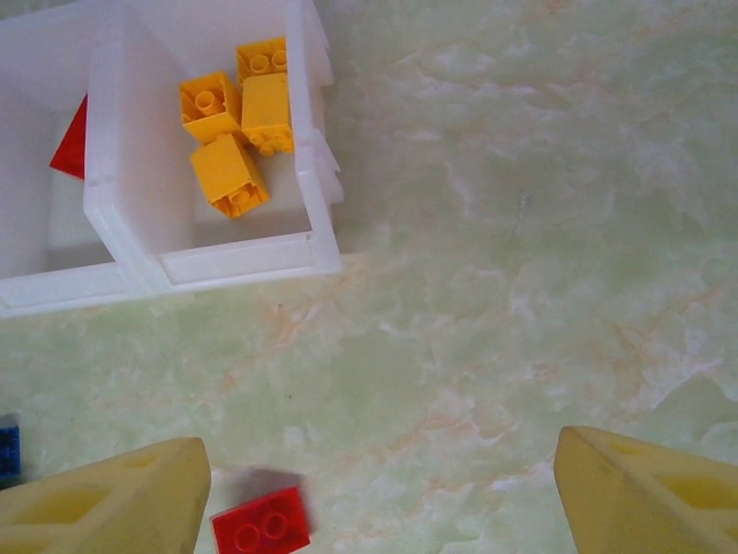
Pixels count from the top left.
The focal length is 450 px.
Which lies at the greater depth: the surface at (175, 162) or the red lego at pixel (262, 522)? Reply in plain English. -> Measured from the camera, the farther of the surface at (175, 162) and the red lego at pixel (262, 522) is the surface at (175, 162).
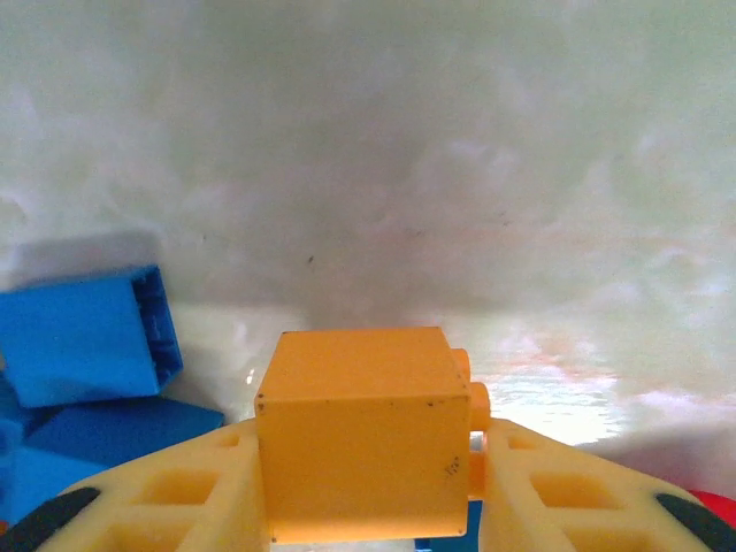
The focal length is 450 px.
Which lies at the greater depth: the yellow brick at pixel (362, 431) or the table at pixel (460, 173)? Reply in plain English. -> Measured from the camera, the farther of the yellow brick at pixel (362, 431) and the table at pixel (460, 173) is the table.
